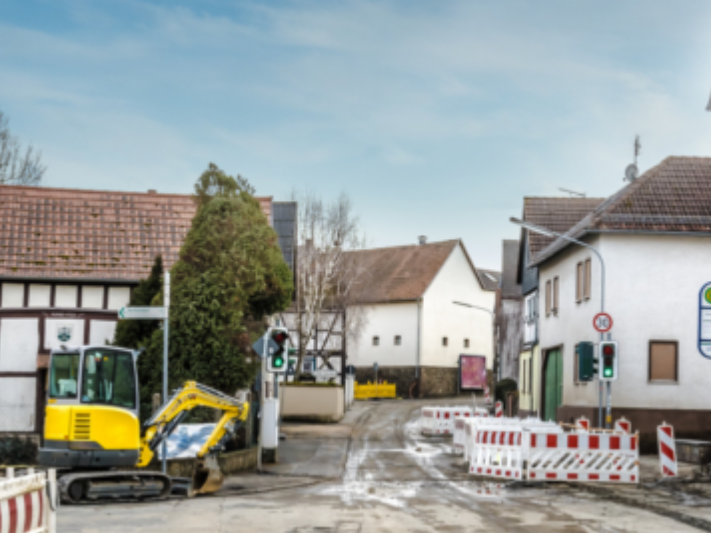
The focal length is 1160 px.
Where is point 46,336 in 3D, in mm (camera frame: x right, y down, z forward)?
(-7675, 1800, 30323)

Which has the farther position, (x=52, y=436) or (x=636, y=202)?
(x=636, y=202)

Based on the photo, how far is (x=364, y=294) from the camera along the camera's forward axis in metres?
79.1

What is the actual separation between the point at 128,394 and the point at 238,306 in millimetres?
6898

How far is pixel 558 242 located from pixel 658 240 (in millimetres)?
5747

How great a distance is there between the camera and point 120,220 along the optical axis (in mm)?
32851

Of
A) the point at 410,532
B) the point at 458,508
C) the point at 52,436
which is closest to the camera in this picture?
the point at 410,532

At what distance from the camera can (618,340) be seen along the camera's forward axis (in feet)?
113

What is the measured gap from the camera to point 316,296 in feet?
196

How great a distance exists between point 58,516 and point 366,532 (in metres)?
5.31

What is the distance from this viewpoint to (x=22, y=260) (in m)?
31.0

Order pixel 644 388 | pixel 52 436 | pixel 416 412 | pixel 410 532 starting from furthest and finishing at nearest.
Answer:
1. pixel 416 412
2. pixel 644 388
3. pixel 52 436
4. pixel 410 532

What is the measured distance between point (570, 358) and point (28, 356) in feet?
56.5

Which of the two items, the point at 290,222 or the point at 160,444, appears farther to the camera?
the point at 290,222

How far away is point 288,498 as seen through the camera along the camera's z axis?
62.7ft

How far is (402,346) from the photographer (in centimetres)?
7669

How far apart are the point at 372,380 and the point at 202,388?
2233 inches

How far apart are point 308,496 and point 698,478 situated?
26.3ft

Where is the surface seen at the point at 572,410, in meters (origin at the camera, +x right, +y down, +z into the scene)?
(7.08, 4.70, 37.40)

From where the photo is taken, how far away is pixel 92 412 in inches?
787

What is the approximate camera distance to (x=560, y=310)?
40.2m

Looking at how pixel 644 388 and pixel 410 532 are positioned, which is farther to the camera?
pixel 644 388

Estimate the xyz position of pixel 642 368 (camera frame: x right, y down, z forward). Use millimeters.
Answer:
(8641, 3059, 34331)
